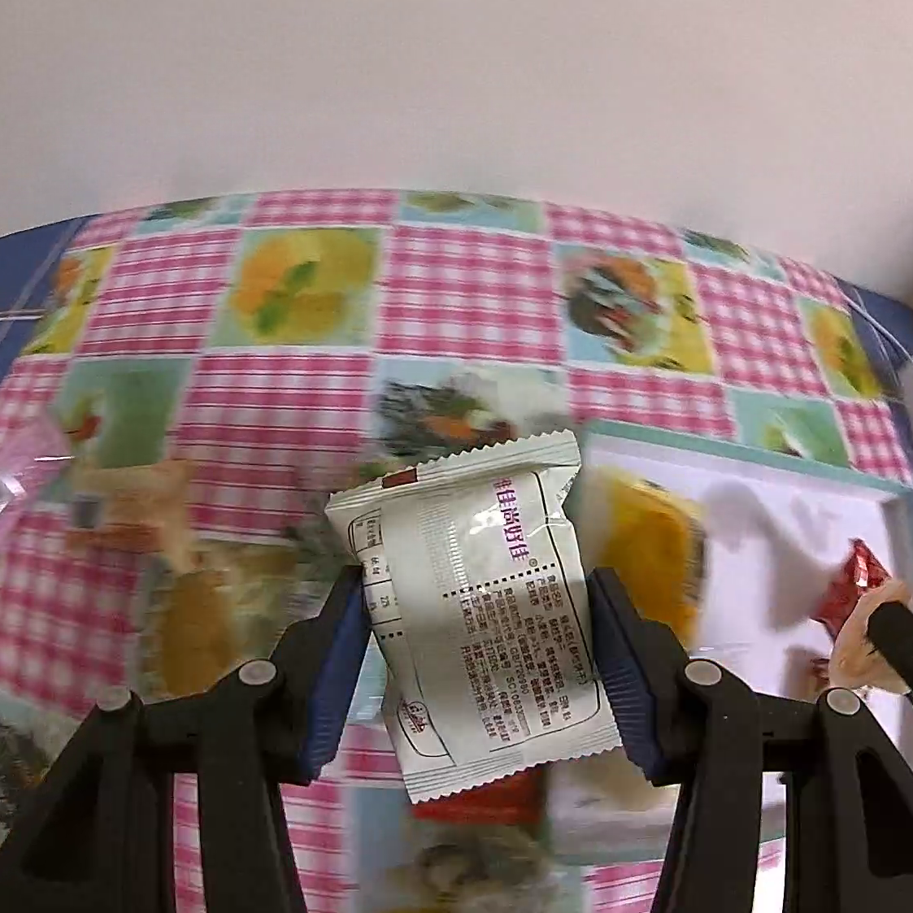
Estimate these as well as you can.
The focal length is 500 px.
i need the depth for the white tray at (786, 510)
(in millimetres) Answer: approximately 291 mm
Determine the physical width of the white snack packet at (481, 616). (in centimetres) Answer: approximately 4.8 cm
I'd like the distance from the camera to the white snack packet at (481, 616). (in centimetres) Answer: approximately 10.5 cm
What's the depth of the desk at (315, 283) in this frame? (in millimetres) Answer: approximately 333 mm
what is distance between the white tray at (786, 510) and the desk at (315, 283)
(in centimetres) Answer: approximately 36.7 cm
